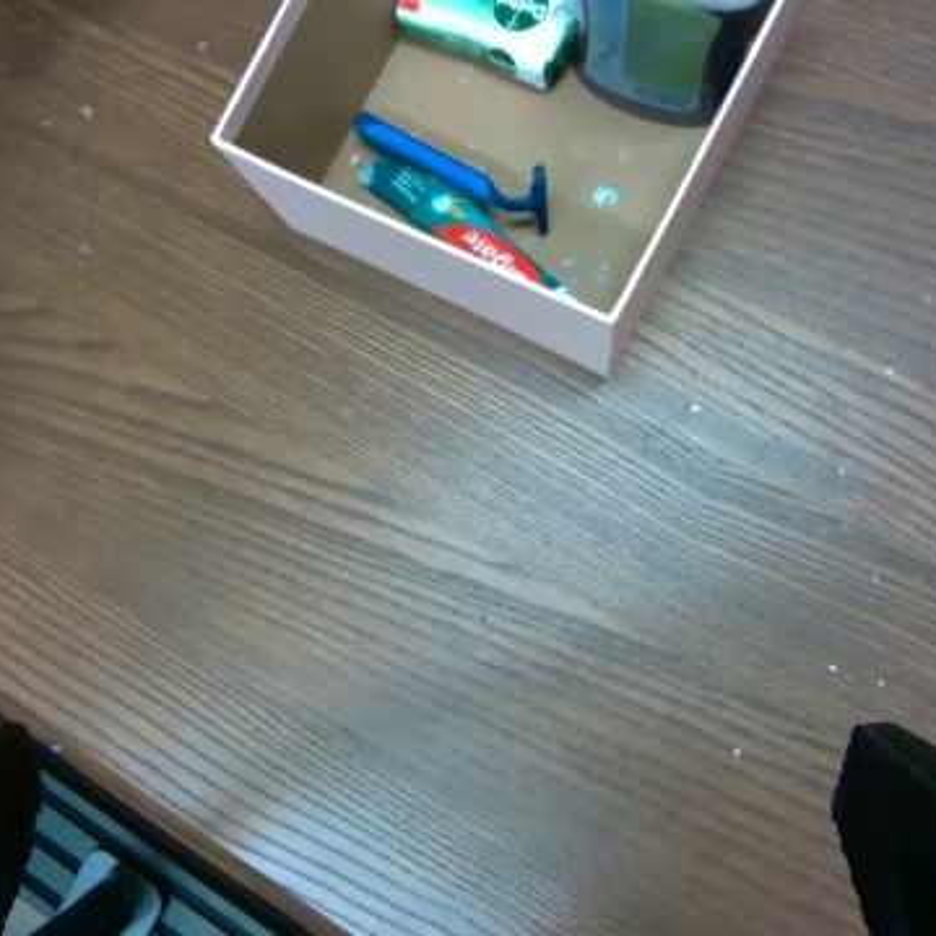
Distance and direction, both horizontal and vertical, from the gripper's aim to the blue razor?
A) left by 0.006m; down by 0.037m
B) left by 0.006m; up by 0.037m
B)
